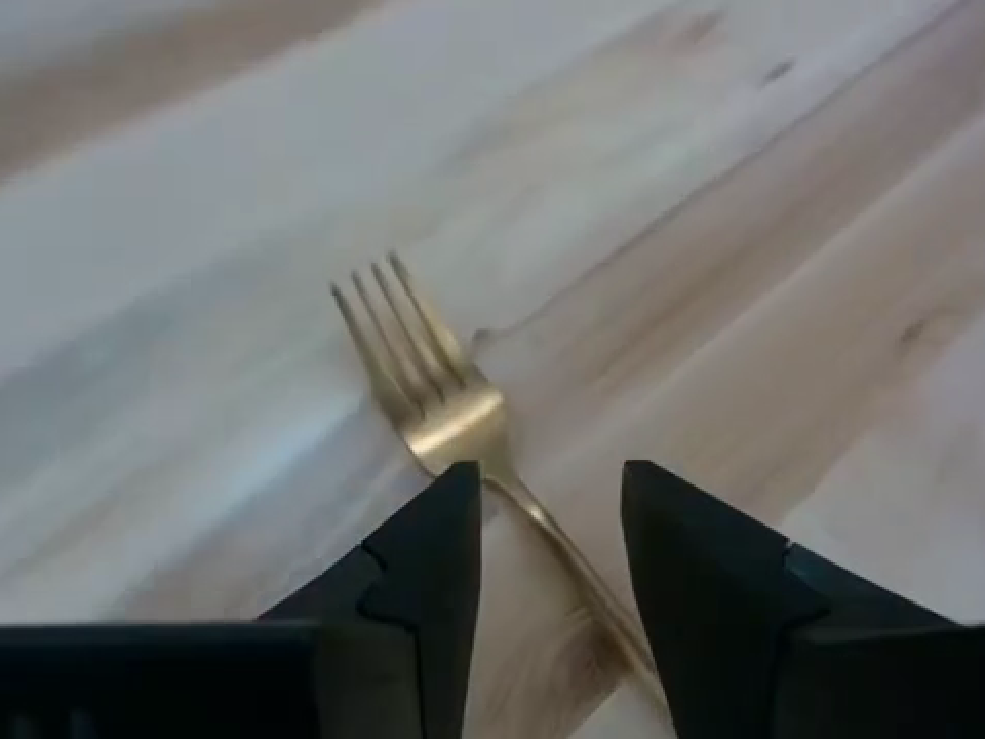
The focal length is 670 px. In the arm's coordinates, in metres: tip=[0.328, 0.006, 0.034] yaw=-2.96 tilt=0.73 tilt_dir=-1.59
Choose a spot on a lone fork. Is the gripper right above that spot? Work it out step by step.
Lone fork: pixel (448, 419)
Spot straight below the gripper: (506, 527)
Gap right in the picture ≈ -0.013 m
Gap up in the picture ≈ 0.024 m
Picture right, in the arm's axes = (cos(yaw), sin(yaw)) = (cos(-2.96), sin(-2.96)) = (-0.984, -0.181)
Picture up, in the arm's axes = (-sin(yaw), cos(yaw)) = (0.181, -0.984)
Move = gap right × picture right + gap up × picture up = -0.013 × (-0.984, -0.181) + 0.024 × (0.181, -0.984) = (0.017, -0.021) m
Goal = tip + move = (0.328, 0.006) + (0.017, -0.021) = (0.345, -0.015) m
Distance to move = √(0.017² + (-0.021)²) = 0.027 m
Lined up (within 0.02 m)? 0.027 ≥ 0.02, so no
